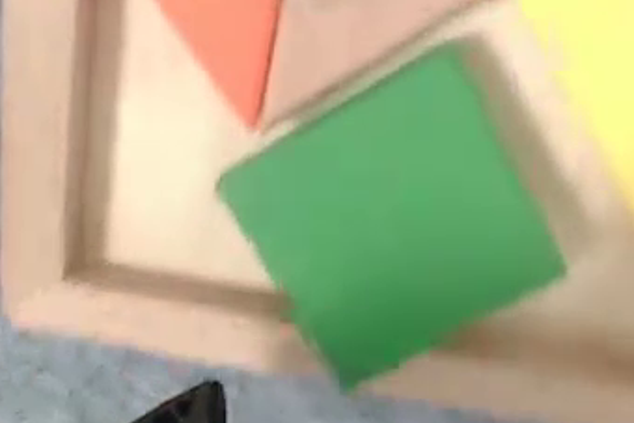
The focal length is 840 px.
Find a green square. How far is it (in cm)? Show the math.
Position in the image: (394, 215)
Edges: (276, 282), (511, 155)
Apparent span = sqrt((511 - 276)**2 + (282 - 155)**2) = 267 px
Real span ~ 3.8 cm
Distance from the camera = focal length * real span / apparent span = 840 * 3.8 / 267 = 12.0 cm
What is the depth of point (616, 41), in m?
0.109
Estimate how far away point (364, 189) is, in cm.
11.9
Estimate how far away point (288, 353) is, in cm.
14.0
